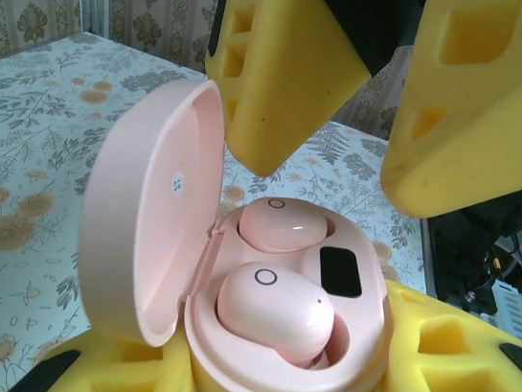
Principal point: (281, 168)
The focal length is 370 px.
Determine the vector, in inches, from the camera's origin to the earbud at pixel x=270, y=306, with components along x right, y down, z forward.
(-0.1, 0.9, 2.4)
